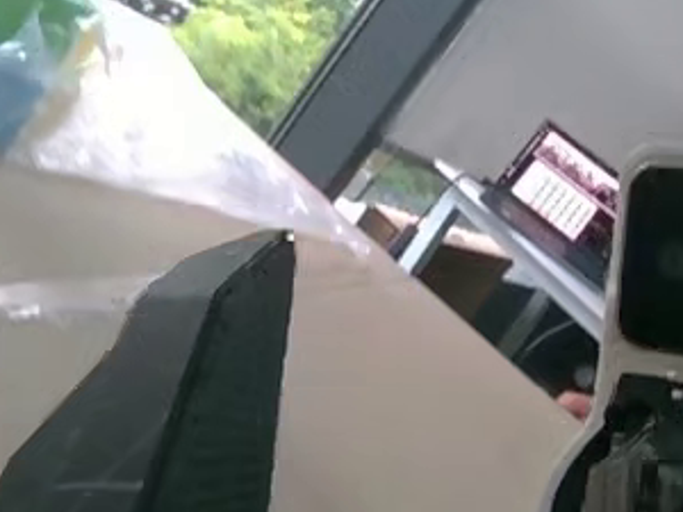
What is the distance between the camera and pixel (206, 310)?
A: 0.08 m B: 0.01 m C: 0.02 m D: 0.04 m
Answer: A: 0.08 m
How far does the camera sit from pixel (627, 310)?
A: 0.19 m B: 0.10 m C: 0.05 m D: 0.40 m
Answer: A: 0.19 m
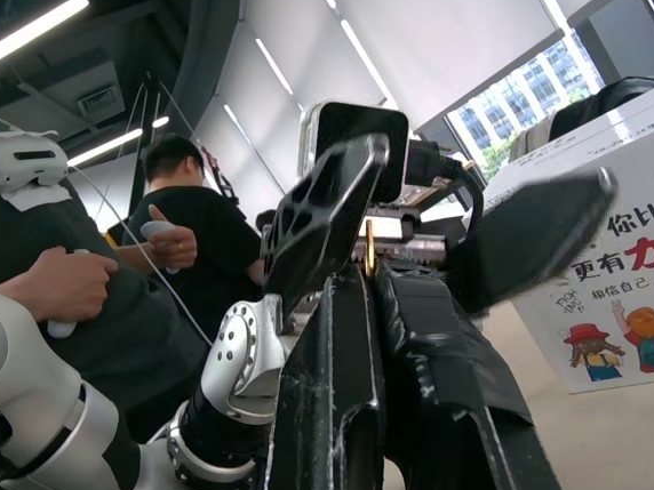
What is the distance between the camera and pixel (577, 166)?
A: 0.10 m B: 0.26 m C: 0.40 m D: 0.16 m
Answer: B: 0.26 m
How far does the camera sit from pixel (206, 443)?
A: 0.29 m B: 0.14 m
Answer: A: 0.29 m
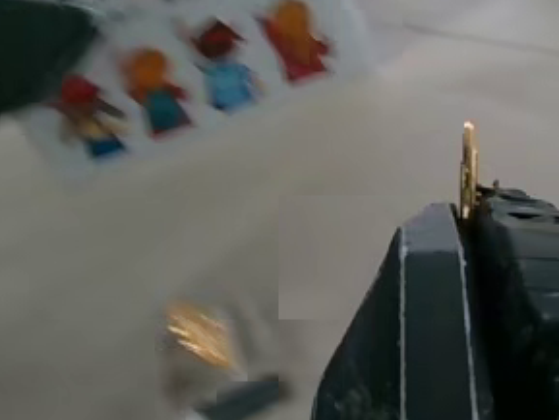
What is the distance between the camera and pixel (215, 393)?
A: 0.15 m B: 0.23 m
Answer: B: 0.23 m
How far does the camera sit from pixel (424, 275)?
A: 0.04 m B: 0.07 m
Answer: B: 0.07 m
